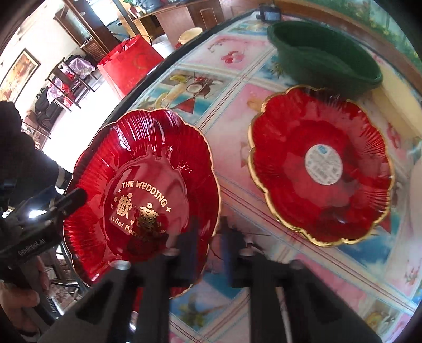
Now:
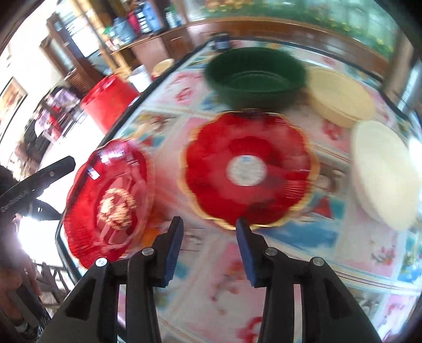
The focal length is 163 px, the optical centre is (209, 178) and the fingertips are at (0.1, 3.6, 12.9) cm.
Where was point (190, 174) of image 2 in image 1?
[259, 158]
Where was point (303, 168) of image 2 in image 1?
[385, 175]
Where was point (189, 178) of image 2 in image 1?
[258, 163]
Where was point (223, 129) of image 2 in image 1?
[296, 106]
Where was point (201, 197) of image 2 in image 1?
[273, 192]
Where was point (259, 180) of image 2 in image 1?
[337, 180]
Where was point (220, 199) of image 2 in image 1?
[295, 197]
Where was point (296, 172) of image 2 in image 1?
[375, 177]
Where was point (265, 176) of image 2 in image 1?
[342, 176]
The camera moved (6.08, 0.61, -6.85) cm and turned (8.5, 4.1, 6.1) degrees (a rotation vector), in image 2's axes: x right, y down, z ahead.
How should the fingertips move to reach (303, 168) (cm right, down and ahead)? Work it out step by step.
Same point in image 1: (385, 175)
Lens distortion: too large to triangulate
Depth by eye ≈ 17.0 cm
Right of the camera ≈ 11.2 cm
Down from the camera ≈ -1.2 cm
Offset = (right, down, depth) - fingertips = (11.2, -1.2, 17.0) - (0.1, 3.6, 12.9) = (11.1, -4.8, 4.1) cm
Between the fingers? no
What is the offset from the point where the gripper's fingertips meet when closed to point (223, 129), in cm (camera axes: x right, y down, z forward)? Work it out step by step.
Same point in image 1: (296, 106)
Lens distortion: too large to triangulate
Depth by eye ≈ 22.1 cm
Right of the camera ≈ 1.9 cm
Down from the camera ≈ -6.9 cm
Offset = (right, down, depth) - fingertips = (1.9, -6.9, 22.1) - (0.1, 3.6, 12.9) = (1.8, -10.5, 9.2) cm
Between the fingers? no
